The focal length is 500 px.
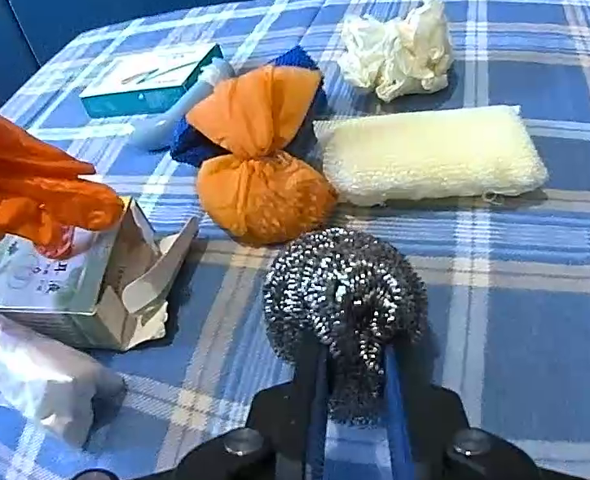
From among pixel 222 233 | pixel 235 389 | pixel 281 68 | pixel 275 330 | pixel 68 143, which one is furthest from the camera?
pixel 68 143

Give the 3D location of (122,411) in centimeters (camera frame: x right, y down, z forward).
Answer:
(-6.4, 6.2, 16.8)

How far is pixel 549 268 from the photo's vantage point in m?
0.16

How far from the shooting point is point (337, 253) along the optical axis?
0.14 m

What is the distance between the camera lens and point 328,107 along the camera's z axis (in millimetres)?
257

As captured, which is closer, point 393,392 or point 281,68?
point 393,392

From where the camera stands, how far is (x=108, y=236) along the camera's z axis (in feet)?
0.63

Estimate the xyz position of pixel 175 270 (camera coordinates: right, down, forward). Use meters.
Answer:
(-0.047, 0.012, 0.193)

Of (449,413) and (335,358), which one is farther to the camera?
(335,358)

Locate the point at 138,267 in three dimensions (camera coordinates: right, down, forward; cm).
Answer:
(-6.2, 1.1, 19.1)

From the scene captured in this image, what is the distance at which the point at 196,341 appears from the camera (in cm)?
18.1

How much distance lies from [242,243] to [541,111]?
0.16 metres

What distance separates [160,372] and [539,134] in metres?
0.19

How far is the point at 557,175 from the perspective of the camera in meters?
0.19

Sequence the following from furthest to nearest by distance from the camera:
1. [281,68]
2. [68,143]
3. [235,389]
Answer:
[68,143] > [281,68] > [235,389]

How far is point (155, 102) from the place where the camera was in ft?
0.96

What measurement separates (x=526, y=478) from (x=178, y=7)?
619 mm

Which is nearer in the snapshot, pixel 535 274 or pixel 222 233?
pixel 535 274

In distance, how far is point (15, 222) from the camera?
5.35 inches

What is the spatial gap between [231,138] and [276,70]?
3.2cm

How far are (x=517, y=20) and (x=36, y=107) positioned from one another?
1.219 ft

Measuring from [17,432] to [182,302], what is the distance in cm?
9.1

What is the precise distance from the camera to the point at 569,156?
0.19m
